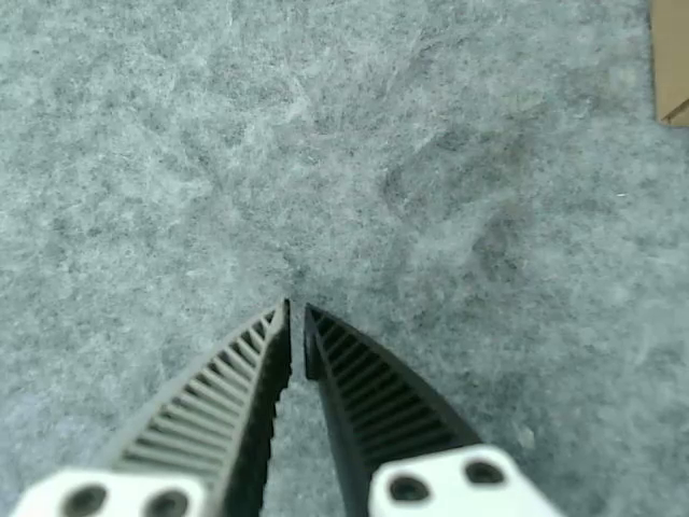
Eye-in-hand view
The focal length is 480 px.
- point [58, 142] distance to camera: 15 cm
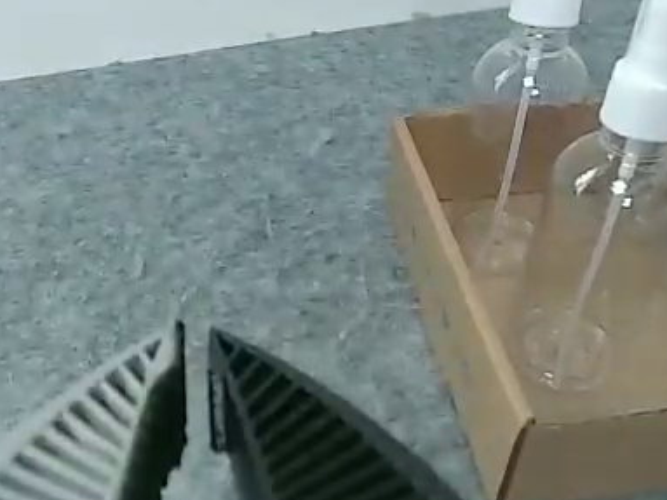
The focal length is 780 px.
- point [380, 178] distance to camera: 42 cm
